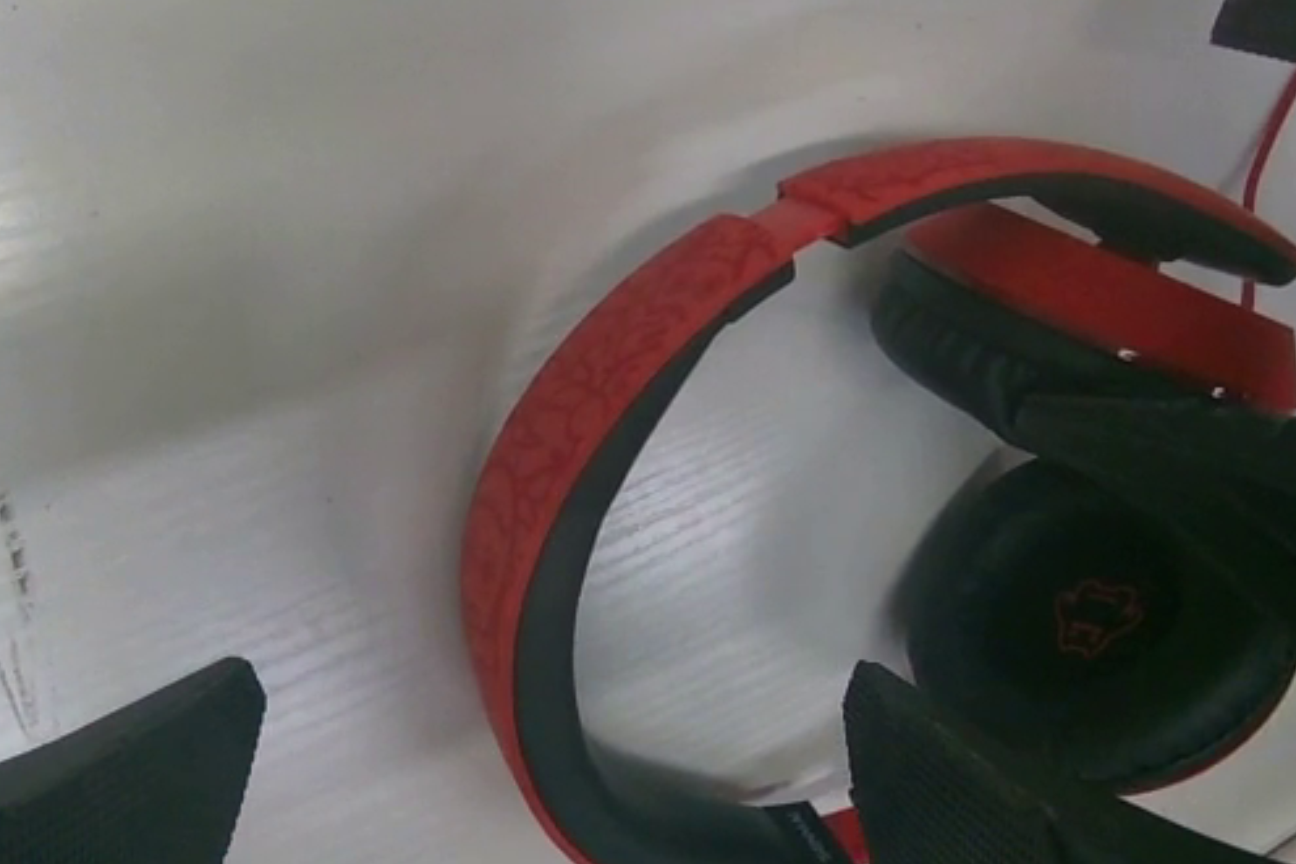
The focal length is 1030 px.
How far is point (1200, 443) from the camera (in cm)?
16.1
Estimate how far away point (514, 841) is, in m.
0.26
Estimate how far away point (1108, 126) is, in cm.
26.5
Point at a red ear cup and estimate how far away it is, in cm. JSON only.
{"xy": [1072, 632], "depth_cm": 25.6}
